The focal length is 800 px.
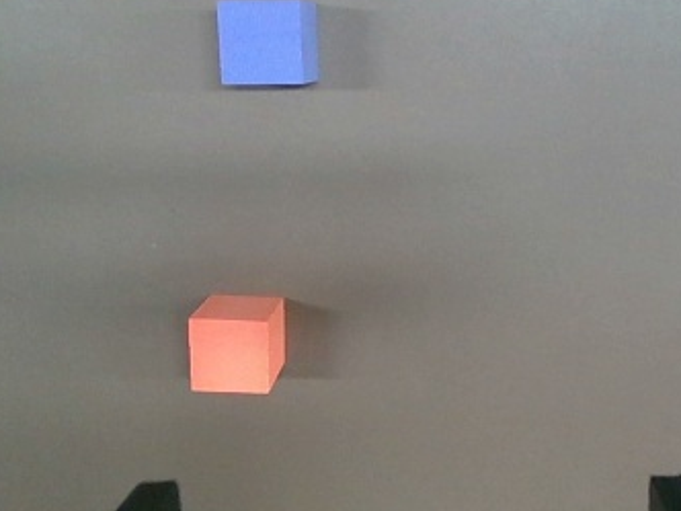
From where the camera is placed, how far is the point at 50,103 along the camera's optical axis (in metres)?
0.677

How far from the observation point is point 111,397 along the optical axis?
0.741 m

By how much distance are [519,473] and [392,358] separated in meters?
0.154

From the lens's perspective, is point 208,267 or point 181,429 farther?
point 181,429

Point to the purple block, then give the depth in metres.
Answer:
(265, 42), 0.573 metres

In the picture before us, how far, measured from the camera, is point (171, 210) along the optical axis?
68.5 centimetres

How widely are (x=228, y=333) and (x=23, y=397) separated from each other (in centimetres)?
23.1

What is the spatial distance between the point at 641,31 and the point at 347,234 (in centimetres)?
28.6

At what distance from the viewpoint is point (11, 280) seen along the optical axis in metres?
0.725

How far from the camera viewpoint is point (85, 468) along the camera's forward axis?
765 millimetres

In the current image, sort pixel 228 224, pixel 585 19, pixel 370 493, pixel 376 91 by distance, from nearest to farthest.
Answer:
pixel 585 19 < pixel 376 91 < pixel 228 224 < pixel 370 493

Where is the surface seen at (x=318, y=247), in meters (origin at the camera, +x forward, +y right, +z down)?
(0.672, -0.016, -0.007)

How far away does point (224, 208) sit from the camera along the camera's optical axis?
67.6 cm

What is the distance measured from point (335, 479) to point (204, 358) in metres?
0.177

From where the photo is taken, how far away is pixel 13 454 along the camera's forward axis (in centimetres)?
77.2

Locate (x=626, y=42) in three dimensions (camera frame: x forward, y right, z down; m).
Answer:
(0.584, 0.222, -0.166)

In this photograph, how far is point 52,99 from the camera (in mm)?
676

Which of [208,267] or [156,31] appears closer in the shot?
[156,31]

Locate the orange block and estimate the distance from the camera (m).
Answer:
(236, 343), 0.638 m
